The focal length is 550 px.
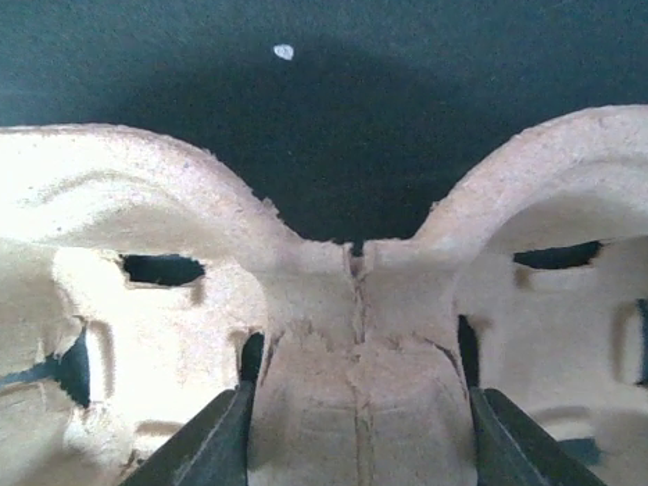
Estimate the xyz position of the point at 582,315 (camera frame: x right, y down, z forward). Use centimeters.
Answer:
(6.2, 1.7, 12.8)

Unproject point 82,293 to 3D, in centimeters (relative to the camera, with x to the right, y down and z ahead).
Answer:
(-5.8, 1.2, 13.3)

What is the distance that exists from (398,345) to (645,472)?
0.09 m

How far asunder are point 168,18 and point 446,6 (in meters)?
0.07

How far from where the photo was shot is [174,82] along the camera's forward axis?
130 mm

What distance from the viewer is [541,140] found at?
0.249 feet

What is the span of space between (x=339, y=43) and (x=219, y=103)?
1.25 inches

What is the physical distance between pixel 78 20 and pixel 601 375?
0.15 metres

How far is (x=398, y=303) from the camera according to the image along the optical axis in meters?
0.08

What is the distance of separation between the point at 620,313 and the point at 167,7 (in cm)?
13.1

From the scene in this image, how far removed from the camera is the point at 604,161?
0.08m

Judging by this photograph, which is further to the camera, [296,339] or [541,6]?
[541,6]

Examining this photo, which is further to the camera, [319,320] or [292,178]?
[292,178]

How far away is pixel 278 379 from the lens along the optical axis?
0.08 m

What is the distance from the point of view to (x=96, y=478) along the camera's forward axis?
134 mm

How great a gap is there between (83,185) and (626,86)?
0.388 feet

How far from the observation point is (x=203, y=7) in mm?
128

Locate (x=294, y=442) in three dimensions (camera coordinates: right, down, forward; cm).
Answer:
(-0.4, 2.9, 8.1)

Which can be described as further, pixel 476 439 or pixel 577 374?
pixel 577 374

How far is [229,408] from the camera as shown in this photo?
84 mm

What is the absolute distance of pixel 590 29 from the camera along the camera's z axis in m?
0.12
